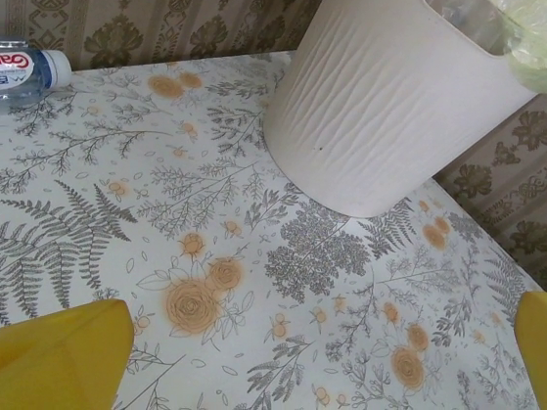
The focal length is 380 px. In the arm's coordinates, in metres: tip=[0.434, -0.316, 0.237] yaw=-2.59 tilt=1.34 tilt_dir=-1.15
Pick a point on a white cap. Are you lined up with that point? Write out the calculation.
White cap: at (57, 60)
Where the gripper would land if lowered vertically: below the picture
Gap right in the picture ≈ -0.174 m
Gap up in the picture ≈ 0.269 m
Picture right, in the arm's axes = (cos(yaw), sin(yaw)) = (cos(-2.59), sin(-2.59)) = (-0.852, -0.524)
Picture up, in the arm's axes = (-sin(yaw), cos(yaw)) = (0.524, -0.852)
Move = gap right × picture right + gap up × picture up = -0.174 × (-0.852, -0.524) + 0.269 × (0.524, -0.852) = (0.289, -0.138) m
New position = tip + move = (0.434, -0.316) + (0.289, -0.138) = (0.723, -0.454) m
Length of the move = √(0.289² + (-0.138)²) = 0.320 m
Lined up (within 0.02 m)? 0.320 ≥ 0.02, so no
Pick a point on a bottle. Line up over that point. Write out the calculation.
Bottle: at (28, 71)
Where the gripper would land if lowered vertically: below the picture
Gap right in the picture ≈ -0.180 m
Gap up in the picture ≈ 0.236 m
Picture right, in the arm's axes = (cos(yaw), sin(yaw)) = (cos(-2.59), sin(-2.59)) = (-0.852, -0.524)
Picture up, in the arm's axes = (-sin(yaw), cos(yaw)) = (0.524, -0.852)
Move = gap right × picture right + gap up × picture up = -0.180 × (-0.852, -0.524) + 0.236 × (0.524, -0.852) = (0.277, -0.107) m
New position = tip + move = (0.434, -0.316) + (0.277, -0.107) = (0.711, -0.423) m
Length of the move = √(0.277² + (-0.107)²) = 0.297 m
Lined up already (within 0.02 m)? 0.297 ≥ 0.02, so no
